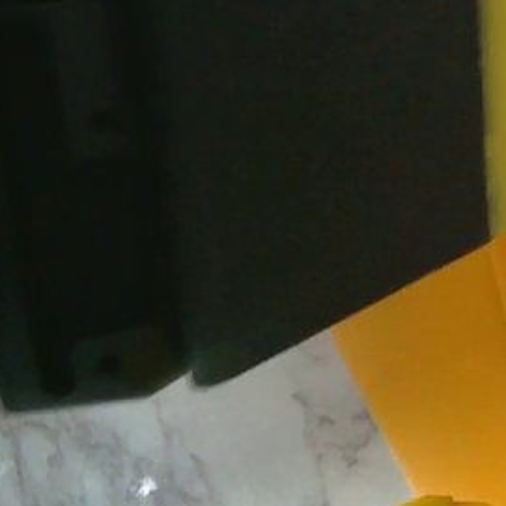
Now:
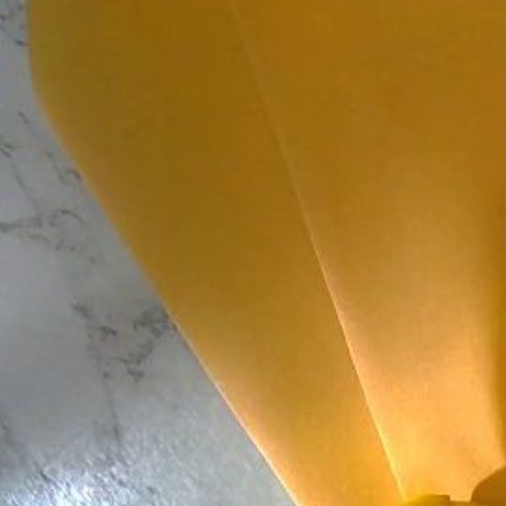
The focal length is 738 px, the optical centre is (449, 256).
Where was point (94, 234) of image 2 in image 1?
[320, 336]
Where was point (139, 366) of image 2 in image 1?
[354, 454]
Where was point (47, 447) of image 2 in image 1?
out of view
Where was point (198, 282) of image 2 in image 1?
[421, 390]
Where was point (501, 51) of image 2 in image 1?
out of view
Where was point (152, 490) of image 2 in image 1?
out of view
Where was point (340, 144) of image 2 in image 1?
out of view
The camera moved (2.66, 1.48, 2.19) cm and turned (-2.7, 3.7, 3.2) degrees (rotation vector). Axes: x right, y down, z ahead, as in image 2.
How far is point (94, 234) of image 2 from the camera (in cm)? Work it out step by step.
Same point in image 1: (320, 336)
Lens distortion: small
Corrected for the turn = (320, 336) rotated by (2.7, -3.7, -3.2) degrees = (275, 310)
Shift in x = 275 - 94 = 181 px
Pixels from centre = 275 - 449 = -174 px
Depth = (focal length * move right - pixels from centre * move ahead) / shift = (738 * 2.66 - (-174) * 2.19) / 181 = (1963.08 - (-381.06)) / 181 = 2344.14 / 181 = 13.0 cm
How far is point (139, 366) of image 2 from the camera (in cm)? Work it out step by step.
Same point in image 1: (354, 454)
Lens distortion: small
Corrected for the turn = (354, 454) rotated by (2.7, -3.7, -3.2) degrees = (317, 425)
Shift in x = 317 - 139 = 178 px
Pixels from centre = 317 - 449 = -132 px
Depth = (focal length * move right - pixels from centre * move ahead) / shift = (738 * 2.66 - (-132) * 2.19) / 178 = (1963.08 - (-289.08)) / 178 = 2252.16 / 178 = 12.7 cm
